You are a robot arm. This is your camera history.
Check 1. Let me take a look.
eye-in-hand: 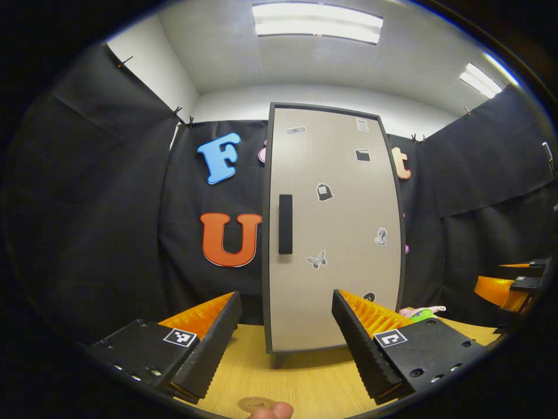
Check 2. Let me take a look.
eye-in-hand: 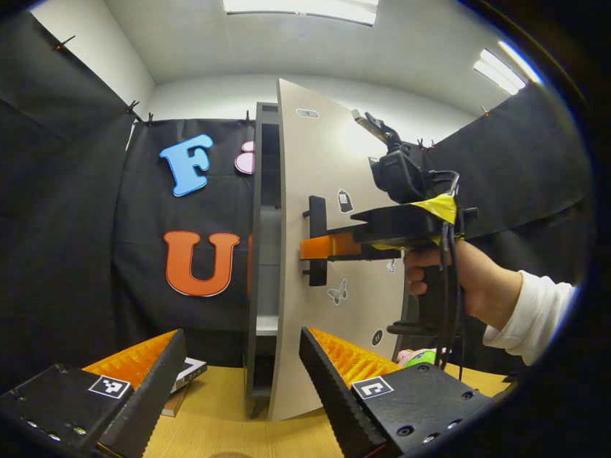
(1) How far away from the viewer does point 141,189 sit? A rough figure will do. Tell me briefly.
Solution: Estimated at 83cm.
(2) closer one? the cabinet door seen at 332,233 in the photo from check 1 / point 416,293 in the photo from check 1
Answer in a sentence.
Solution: The cabinet door seen at 332,233 in the photo from check 1 is closest.
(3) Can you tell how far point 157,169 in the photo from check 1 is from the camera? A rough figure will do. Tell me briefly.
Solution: 85cm or so.
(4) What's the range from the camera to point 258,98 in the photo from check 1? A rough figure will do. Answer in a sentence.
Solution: I'd estimate 166cm.
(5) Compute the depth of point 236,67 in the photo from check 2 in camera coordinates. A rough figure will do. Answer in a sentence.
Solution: It's 163cm away.
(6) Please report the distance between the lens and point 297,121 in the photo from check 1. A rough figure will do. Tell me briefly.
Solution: Maybe 50cm.
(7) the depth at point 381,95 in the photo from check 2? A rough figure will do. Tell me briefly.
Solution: 175cm from the camera.
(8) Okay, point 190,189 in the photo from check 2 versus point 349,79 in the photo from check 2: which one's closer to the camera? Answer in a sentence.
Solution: Point 190,189 in the photo from check 2 is closer to the camera.
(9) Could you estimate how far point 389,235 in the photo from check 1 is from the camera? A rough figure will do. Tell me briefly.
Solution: Around 42cm.
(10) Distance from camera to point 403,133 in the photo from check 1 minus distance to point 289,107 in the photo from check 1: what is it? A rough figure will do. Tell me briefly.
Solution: About 74cm further away.
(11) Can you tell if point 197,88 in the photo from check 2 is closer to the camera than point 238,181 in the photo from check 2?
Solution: No
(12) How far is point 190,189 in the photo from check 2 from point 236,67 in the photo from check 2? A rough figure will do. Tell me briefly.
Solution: Somewhere around 171cm.
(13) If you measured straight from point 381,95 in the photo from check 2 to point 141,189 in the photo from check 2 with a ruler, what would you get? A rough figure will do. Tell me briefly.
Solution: About 211cm apart.
